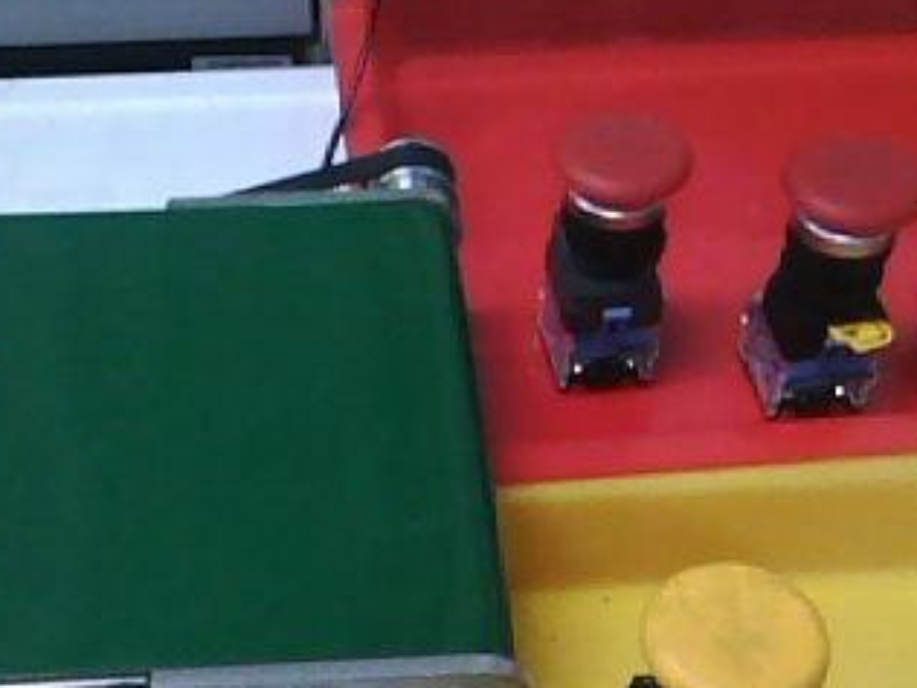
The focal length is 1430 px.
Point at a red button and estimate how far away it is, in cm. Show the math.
Location: (628, 164)
Endpoints: (558, 162), (692, 162)
Apparent size = 692 - 558 = 134 px
Real size ≈ 3.6 cm
Distance from the camera = focal length * real size / apparent size = 1430 * 3.6 / 134 = 38.4 cm
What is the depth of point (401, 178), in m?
0.399
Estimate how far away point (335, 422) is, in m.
0.341
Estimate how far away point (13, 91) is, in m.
0.546
